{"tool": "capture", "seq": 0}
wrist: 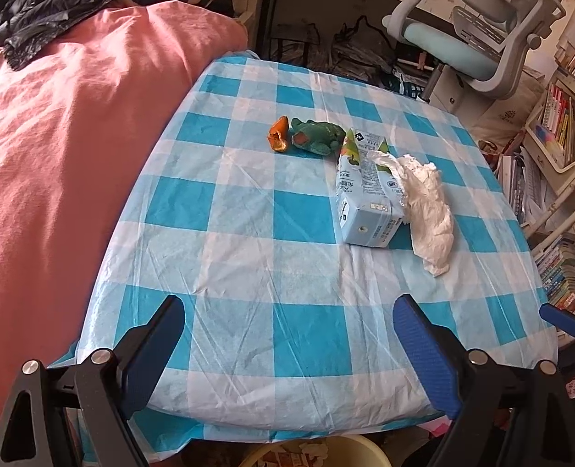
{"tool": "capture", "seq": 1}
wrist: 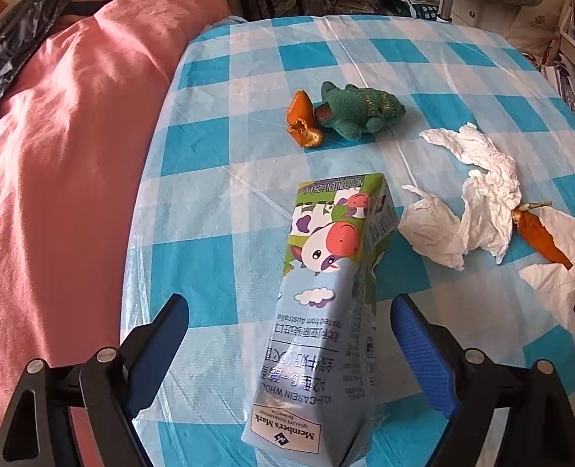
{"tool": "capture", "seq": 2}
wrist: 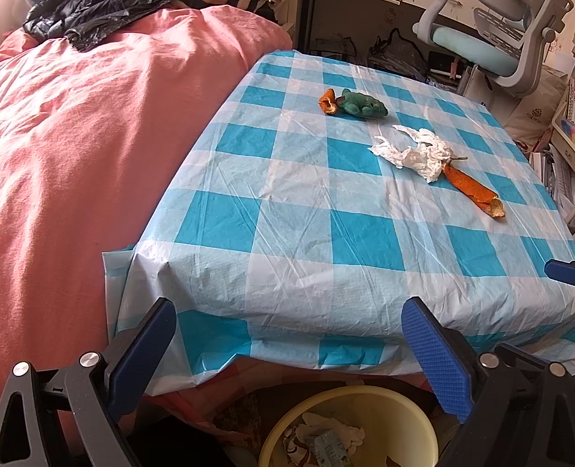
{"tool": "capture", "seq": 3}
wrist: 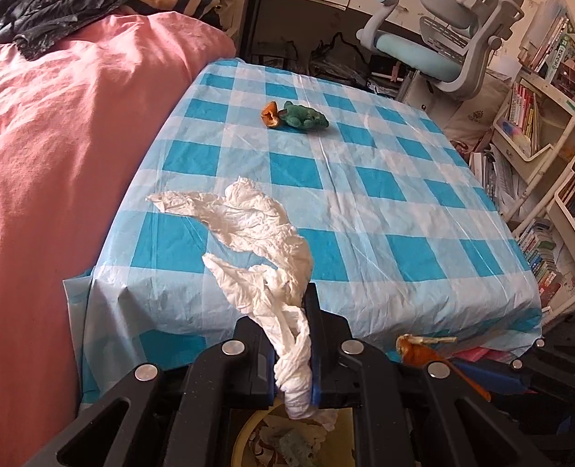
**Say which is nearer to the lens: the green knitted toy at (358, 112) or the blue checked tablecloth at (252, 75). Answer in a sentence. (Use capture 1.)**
Between the blue checked tablecloth at (252, 75) and the green knitted toy at (358, 112), the nearer to the camera turns out to be the green knitted toy.

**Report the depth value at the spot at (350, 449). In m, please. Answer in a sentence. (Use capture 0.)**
The depth of the spot at (350, 449) is 0.347 meters.

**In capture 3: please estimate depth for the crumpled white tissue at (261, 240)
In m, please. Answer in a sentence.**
The depth at the crumpled white tissue at (261, 240) is 0.116 meters.

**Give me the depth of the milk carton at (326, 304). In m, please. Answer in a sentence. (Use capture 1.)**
The milk carton at (326, 304) lies at roughly 0.095 meters from the camera.

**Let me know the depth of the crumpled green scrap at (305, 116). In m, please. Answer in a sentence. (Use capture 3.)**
Seen from the camera, the crumpled green scrap at (305, 116) lies at a depth of 0.346 meters.

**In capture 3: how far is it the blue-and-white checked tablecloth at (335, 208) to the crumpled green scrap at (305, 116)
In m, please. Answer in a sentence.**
The vector from the blue-and-white checked tablecloth at (335, 208) to the crumpled green scrap at (305, 116) has a length of 0.148 meters.

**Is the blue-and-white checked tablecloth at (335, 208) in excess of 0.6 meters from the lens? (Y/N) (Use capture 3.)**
N

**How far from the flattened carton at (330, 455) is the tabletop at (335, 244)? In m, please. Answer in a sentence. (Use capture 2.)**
The tabletop at (335, 244) and the flattened carton at (330, 455) sit about 0.423 meters from each other.

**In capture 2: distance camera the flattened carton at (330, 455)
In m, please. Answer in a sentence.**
The camera sees the flattened carton at (330, 455) at a depth of 0.377 meters.

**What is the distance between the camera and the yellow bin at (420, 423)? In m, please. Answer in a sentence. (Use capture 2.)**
The yellow bin at (420, 423) lies at roughly 0.263 meters from the camera.

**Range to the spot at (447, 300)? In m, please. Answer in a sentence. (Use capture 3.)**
The estimated depth of the spot at (447, 300) from the camera is 0.221 meters.

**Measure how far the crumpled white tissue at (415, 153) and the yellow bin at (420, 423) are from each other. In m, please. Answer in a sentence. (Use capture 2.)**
The actual distance between the crumpled white tissue at (415, 153) and the yellow bin at (420, 423) is close to 0.325 meters.

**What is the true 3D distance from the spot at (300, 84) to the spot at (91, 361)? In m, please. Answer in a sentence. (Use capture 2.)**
The segment joining the spot at (300, 84) and the spot at (91, 361) has a length of 0.423 meters.

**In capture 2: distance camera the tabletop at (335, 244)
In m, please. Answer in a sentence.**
Relative to the camera, the tabletop at (335, 244) sits at a depth of 0.201 meters.

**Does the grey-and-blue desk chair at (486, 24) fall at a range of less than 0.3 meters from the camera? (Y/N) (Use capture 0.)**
N

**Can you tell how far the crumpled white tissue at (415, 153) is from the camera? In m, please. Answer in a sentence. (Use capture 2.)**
The crumpled white tissue at (415, 153) lies at roughly 0.275 meters from the camera.

